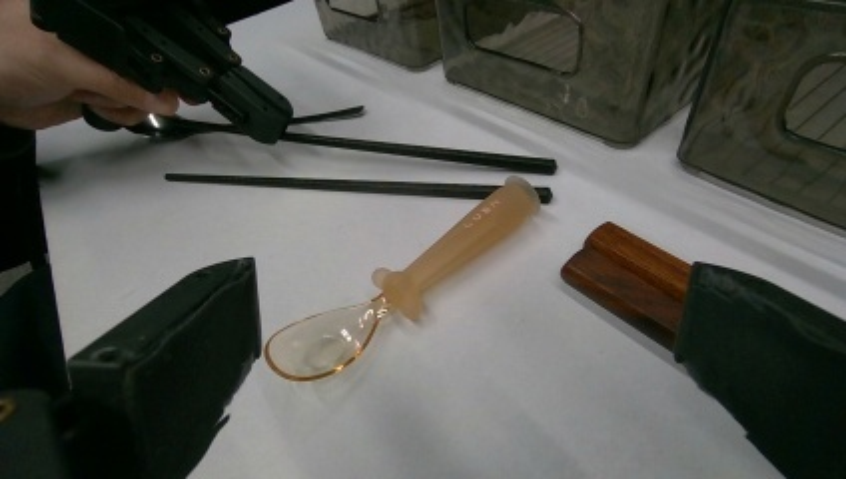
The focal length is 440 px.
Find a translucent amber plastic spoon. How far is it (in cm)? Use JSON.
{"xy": [312, 348], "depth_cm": 17.0}
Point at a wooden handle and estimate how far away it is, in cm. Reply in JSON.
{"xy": [623, 272], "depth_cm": 15.8}
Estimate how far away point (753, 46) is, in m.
0.157
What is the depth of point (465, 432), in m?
0.138
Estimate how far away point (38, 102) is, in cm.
24.5
